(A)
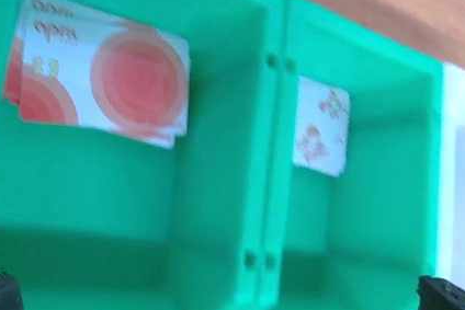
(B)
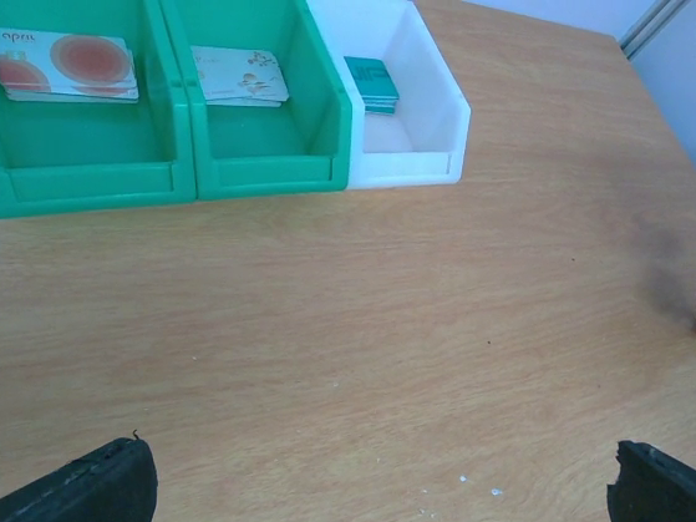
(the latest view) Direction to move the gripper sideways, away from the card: right.
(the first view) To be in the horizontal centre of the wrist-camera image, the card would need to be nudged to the left.
